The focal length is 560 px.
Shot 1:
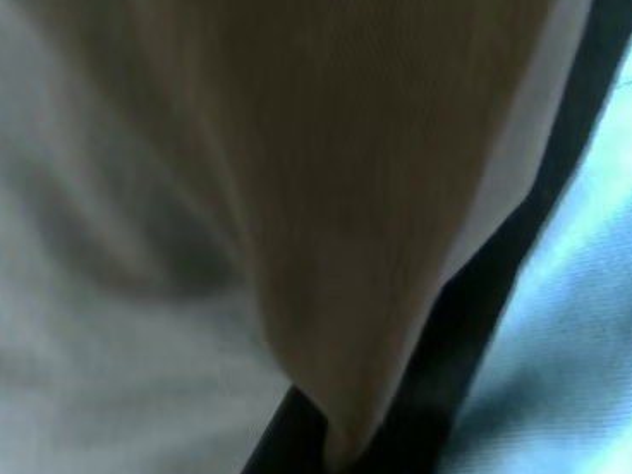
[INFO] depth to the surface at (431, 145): 0.087 metres
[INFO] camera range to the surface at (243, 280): 0.099 metres
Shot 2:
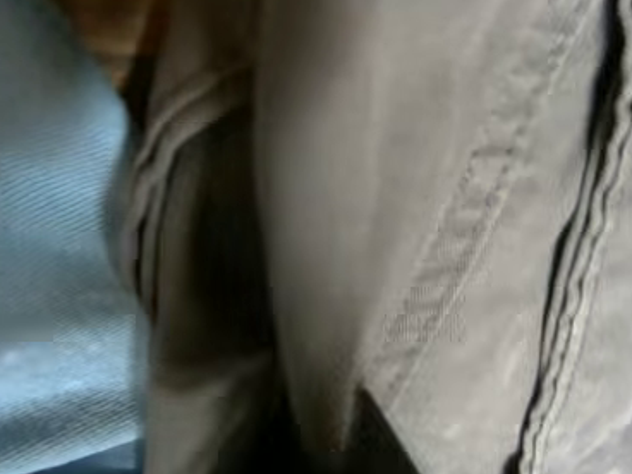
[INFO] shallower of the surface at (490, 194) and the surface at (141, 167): the surface at (141, 167)
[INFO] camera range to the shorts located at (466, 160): 0.102 metres
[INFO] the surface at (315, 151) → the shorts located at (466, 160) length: 0.033 metres
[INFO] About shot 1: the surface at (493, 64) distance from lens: 0.083 metres
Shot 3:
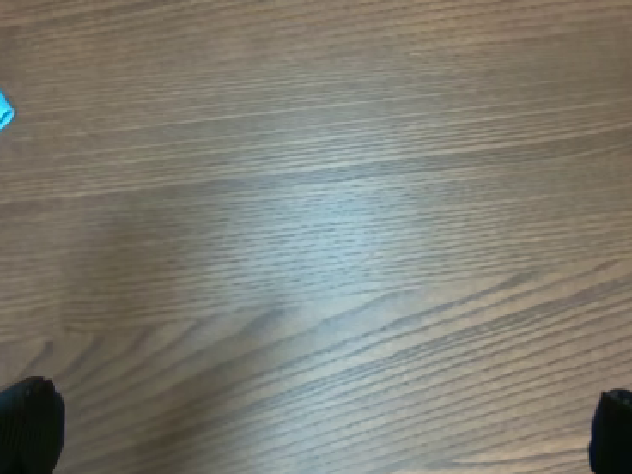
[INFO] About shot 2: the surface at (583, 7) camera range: 0.093 metres
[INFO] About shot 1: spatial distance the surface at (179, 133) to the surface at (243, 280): 0.028 metres
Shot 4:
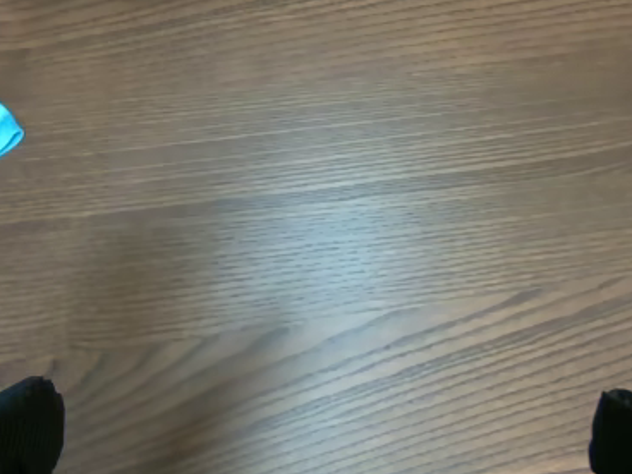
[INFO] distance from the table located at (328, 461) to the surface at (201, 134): 0.239 metres
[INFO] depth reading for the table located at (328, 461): 0.378 metres
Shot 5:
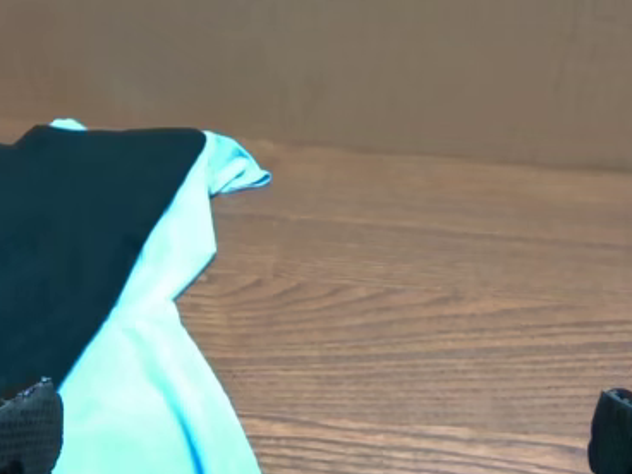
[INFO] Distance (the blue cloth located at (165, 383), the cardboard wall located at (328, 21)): 0.385 metres
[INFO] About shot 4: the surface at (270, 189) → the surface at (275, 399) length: 0.143 metres
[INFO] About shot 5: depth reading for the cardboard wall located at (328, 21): 0.541 metres
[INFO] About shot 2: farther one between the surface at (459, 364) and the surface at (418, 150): the surface at (459, 364)
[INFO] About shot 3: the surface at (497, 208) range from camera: 0.409 metres
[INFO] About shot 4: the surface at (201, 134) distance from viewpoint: 0.392 metres
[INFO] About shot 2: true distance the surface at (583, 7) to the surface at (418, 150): 0.038 metres
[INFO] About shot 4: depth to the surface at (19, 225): 0.370 metres
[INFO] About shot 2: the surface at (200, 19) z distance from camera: 0.076 metres
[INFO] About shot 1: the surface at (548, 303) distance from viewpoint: 0.095 metres
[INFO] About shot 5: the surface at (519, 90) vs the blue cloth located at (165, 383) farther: the surface at (519, 90)
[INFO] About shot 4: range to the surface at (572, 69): 0.436 metres
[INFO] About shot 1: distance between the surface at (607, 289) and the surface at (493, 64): 0.042 metres
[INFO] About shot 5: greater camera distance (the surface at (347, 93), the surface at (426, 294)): the surface at (347, 93)
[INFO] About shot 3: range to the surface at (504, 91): 0.418 metres
